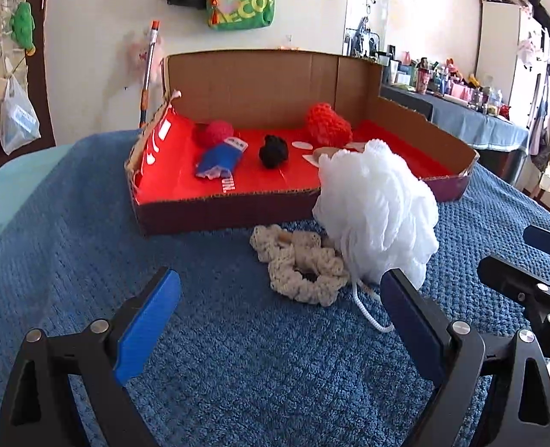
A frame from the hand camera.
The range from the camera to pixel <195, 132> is 36.8cm.
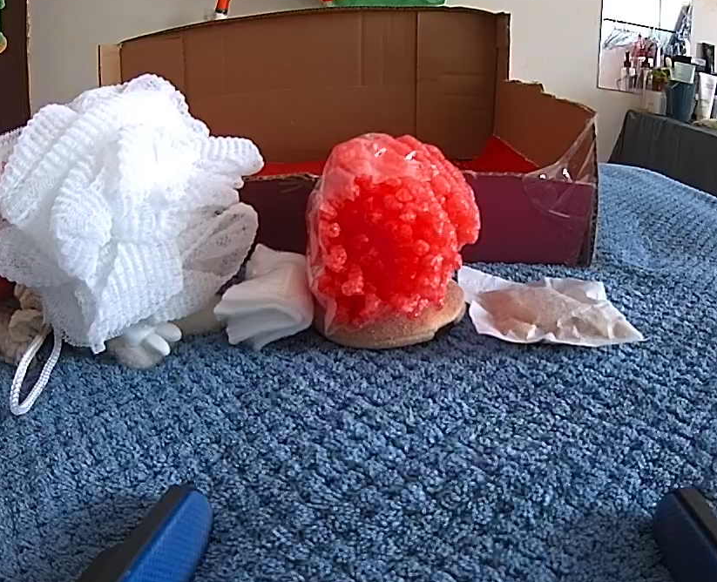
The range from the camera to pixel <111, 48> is 43.0cm.
